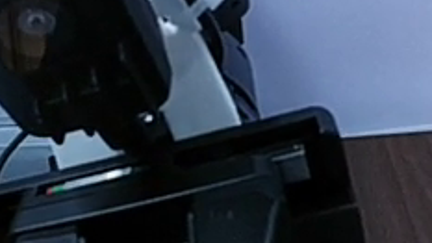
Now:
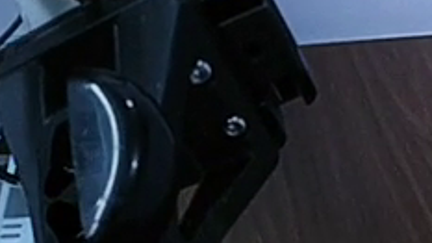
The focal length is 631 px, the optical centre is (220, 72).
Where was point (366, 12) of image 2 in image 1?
[403, 102]
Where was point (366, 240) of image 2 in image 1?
out of view
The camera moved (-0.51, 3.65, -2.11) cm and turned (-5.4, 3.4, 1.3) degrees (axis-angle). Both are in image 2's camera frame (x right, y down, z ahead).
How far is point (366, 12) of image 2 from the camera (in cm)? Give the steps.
Same point in image 1: (403, 102)
Lens distortion: too large to triangulate
Depth by eye ~ 77.1 cm
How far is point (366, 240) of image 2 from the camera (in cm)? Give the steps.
Same point in image 1: out of view, so can't triangulate
Depth by eye ~ 48.3 cm
